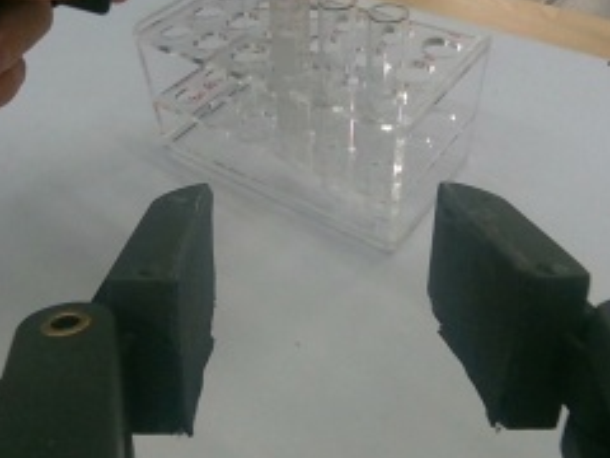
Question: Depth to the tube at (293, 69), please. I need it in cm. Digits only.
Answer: 24.0

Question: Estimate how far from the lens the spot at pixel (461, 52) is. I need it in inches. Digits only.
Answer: 9.7

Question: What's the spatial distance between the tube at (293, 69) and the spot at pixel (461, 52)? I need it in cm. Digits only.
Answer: 7.5

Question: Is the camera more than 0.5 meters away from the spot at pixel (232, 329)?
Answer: no

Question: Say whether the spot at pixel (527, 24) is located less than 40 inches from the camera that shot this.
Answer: yes

